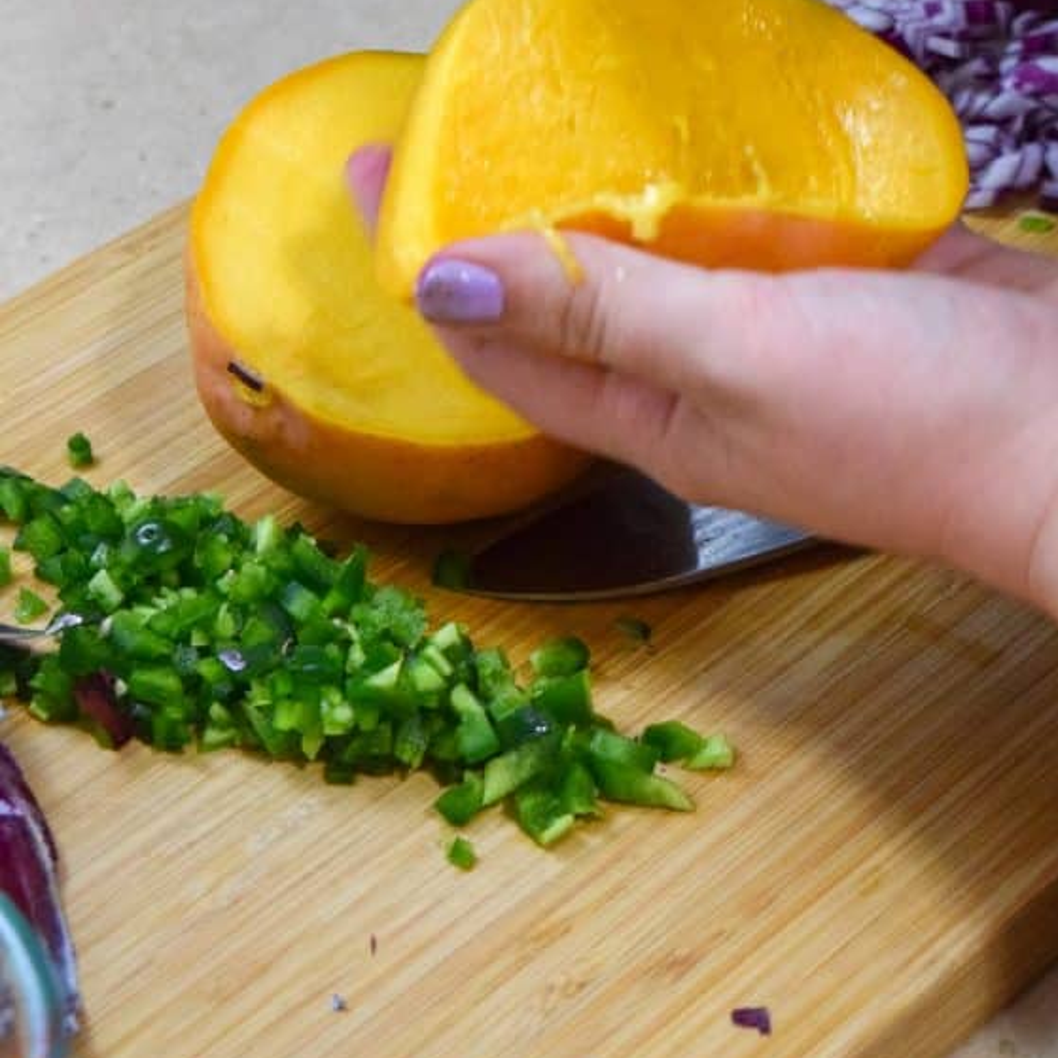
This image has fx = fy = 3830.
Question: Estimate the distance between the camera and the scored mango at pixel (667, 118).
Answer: 68.7 centimetres

